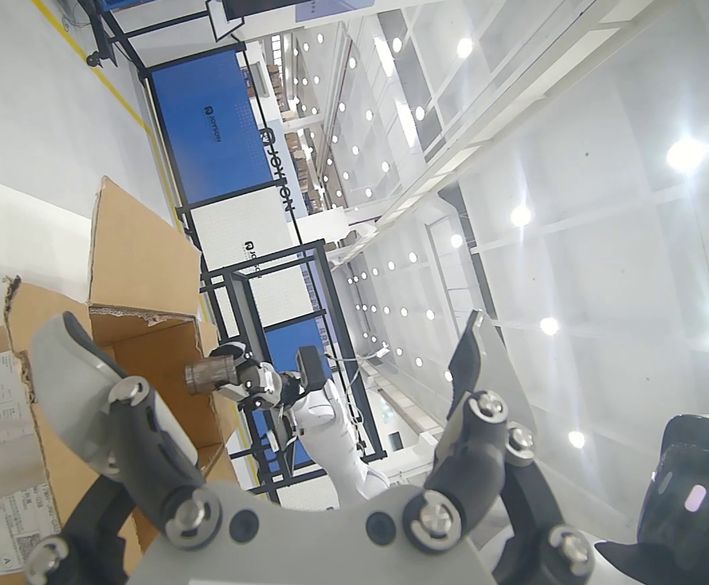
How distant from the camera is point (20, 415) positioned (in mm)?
215

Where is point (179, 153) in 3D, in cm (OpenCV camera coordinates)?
(-177.1, -142.4, 307.4)

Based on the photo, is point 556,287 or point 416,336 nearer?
point 556,287

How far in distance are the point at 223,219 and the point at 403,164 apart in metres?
3.694

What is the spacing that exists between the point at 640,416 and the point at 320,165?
248.52 inches

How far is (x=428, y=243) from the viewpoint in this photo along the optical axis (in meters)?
6.266

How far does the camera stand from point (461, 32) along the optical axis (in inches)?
173.27

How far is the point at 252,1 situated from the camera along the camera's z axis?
225.2 centimetres

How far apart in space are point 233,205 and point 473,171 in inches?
164.53

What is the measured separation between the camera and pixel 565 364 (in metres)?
4.901

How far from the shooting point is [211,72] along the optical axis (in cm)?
316.8

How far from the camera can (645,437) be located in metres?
4.232

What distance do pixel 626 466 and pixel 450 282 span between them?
3.609 meters

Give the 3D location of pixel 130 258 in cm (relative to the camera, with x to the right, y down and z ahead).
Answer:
(-24.2, -3.8, 32.0)

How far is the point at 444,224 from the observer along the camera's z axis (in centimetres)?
611.3

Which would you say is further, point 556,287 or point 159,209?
point 556,287

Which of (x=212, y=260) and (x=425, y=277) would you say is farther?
(x=425, y=277)

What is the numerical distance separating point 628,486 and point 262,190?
19.775 ft

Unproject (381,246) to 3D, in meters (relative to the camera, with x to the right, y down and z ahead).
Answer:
(0.584, -0.989, 7.116)

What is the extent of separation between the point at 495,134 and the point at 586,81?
1.232 metres

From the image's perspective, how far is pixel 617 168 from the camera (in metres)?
4.250

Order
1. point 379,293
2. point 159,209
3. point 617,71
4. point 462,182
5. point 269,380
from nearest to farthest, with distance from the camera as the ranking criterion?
point 269,380 < point 159,209 < point 617,71 < point 462,182 < point 379,293

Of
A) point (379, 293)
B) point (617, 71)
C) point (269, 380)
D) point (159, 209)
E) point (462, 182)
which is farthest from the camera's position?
point (379, 293)
